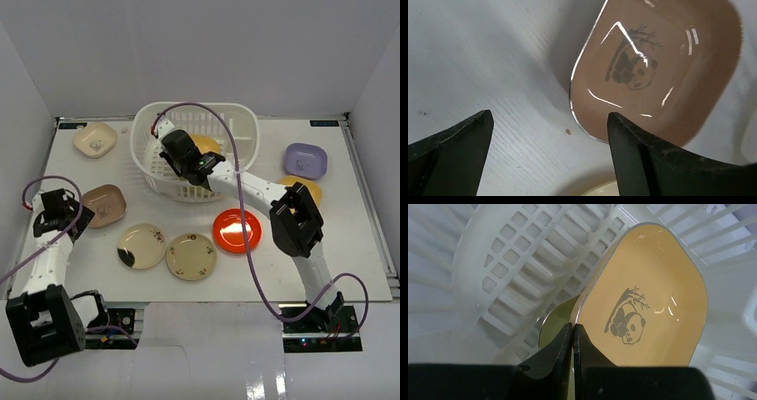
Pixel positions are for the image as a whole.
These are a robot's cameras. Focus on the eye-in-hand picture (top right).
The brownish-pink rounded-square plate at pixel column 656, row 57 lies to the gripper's right.
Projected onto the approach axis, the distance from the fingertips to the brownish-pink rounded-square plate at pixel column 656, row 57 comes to 8.4 cm.
